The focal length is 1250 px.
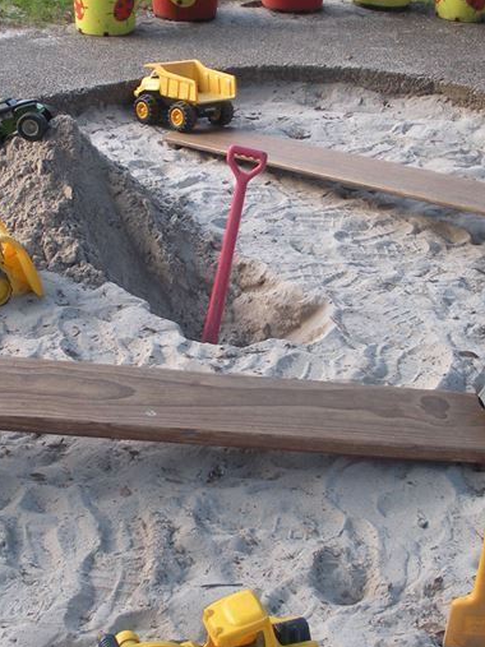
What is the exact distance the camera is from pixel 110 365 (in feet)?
11.0

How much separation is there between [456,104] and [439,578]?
145 inches

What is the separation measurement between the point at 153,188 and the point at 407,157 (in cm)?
119

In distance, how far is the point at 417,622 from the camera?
2649 mm

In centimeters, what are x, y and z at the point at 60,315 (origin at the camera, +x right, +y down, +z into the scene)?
(-56, -2, 386)

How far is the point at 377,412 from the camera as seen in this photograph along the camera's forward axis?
325 centimetres

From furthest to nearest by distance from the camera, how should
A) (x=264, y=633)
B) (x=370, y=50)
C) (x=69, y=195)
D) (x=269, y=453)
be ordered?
(x=370, y=50) > (x=69, y=195) > (x=269, y=453) > (x=264, y=633)

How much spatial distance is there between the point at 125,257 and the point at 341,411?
1.44 meters

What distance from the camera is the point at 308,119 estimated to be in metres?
5.89

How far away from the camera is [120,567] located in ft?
9.18

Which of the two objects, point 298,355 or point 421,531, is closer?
point 421,531

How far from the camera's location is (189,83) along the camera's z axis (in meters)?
5.44

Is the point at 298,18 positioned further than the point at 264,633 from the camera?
Yes

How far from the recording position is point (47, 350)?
3641 millimetres

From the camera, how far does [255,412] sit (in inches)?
125

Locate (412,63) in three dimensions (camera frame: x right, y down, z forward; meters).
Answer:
(0.86, -1.32, 6.34)

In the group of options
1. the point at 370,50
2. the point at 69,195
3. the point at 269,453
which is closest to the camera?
the point at 269,453

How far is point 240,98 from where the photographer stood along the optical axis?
6.10 meters

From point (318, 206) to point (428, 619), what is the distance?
99.5 inches

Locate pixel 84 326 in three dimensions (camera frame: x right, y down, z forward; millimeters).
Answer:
(-482, 8, 3814)

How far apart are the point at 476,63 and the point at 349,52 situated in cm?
65

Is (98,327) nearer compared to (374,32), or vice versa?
(98,327)

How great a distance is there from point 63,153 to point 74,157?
5 cm
